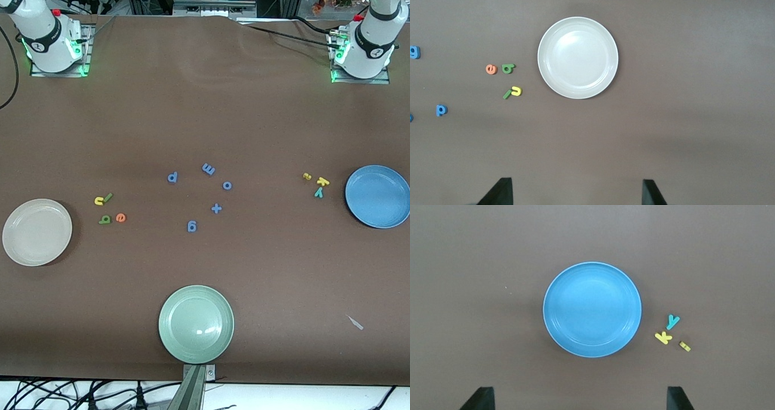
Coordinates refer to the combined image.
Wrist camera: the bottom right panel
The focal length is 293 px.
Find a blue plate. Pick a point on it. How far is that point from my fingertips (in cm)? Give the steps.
Where the fingertips would meet: at (581, 393), depth: about 16.4 cm
Blue plate: at (592, 310), depth: about 60.8 cm
Forward = object depth - fingertip depth = 60.8 - 16.4 = 44.4 cm
Right of the fingertips: about -0.6 cm
Down from the fingertips: about -0.4 cm
Distance = sqrt(forward^2 + right^2 + down^2) = sqrt(44.4^2 + (-0.6)^2 + (-0.4)^2) = 44.4 cm
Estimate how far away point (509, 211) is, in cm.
58.0
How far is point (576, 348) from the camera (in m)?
0.60
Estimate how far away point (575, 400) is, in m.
0.64
